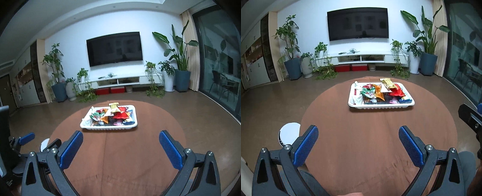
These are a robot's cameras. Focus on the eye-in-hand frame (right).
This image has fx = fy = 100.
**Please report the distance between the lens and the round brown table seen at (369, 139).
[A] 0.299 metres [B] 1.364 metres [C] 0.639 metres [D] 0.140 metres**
A

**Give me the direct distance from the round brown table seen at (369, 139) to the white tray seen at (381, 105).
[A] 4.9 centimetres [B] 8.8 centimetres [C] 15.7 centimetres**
C

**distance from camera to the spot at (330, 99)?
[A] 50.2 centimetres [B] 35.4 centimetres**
A

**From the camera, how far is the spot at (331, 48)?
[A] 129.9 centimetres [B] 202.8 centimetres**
B

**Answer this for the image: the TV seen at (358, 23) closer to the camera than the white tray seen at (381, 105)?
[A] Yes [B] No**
B

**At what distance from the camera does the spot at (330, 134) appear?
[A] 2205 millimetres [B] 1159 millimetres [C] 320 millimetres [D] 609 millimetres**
C

